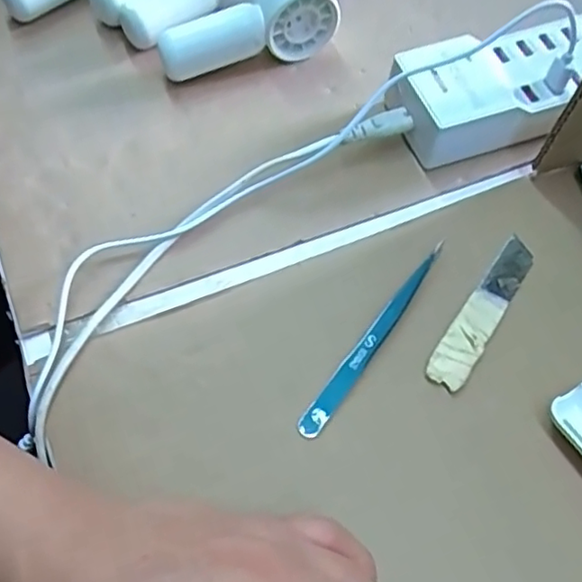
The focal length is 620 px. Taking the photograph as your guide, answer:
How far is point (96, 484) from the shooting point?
253 millimetres

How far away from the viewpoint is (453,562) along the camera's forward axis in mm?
267

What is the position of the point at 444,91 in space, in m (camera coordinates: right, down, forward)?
(0.083, -0.108, 0.359)

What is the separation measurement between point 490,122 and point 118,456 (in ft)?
0.872

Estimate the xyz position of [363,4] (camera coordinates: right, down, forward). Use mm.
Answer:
(48, -194, 449)

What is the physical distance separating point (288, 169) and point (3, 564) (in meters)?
0.246

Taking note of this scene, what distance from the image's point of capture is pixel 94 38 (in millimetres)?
433

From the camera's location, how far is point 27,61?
416 millimetres

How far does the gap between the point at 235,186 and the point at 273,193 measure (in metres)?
0.023

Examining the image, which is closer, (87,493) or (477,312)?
(87,493)

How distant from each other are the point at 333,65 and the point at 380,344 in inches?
8.06

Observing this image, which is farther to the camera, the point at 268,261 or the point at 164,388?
the point at 268,261

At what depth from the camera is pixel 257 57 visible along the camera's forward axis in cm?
41.6

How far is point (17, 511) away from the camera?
0.725ft

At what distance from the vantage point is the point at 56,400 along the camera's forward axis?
286mm

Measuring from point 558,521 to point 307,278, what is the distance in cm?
16.4

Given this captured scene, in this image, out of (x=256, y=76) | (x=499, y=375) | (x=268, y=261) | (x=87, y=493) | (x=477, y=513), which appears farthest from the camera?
(x=256, y=76)

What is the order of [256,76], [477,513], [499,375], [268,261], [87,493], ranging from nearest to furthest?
[87,493]
[477,513]
[499,375]
[268,261]
[256,76]

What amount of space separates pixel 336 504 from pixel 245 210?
0.551 feet

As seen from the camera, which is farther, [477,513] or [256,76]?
[256,76]

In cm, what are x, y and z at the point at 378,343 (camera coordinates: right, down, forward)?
(4.3, 2.6, 31.0)

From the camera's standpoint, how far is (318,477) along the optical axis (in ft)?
0.908

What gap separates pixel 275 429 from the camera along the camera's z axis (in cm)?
28.5
